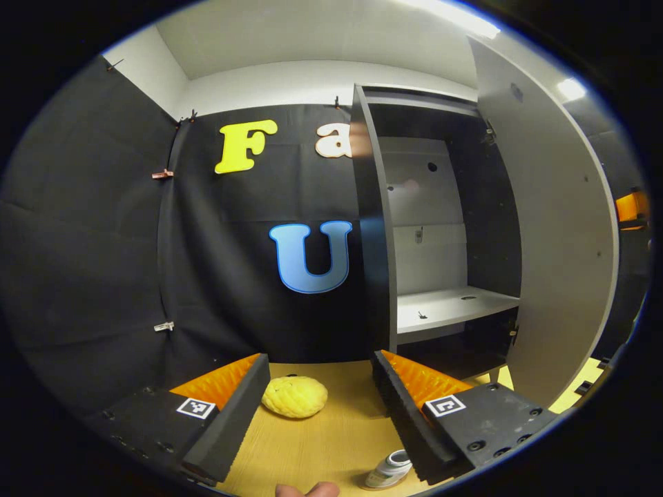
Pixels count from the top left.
how far away is the shelf seen at (454, 307) from the camera in this shot
(A) 1397 mm
(B) 458 mm
(C) 963 mm
(D) 665 mm
=> (B) 458 mm
From this vantage point, how far off is the cabinet seen at (431, 228)?
(A) 269 mm
(B) 690 mm
(C) 431 mm
(D) 168 mm
=> (B) 690 mm
When you look at this picture and think about how far things are from the camera, which would you say is nearer, the yellow bun seen at (294, 396) or pixel (255, 146)?
(A) the yellow bun seen at (294, 396)
(B) pixel (255, 146)
=> (A) the yellow bun seen at (294, 396)
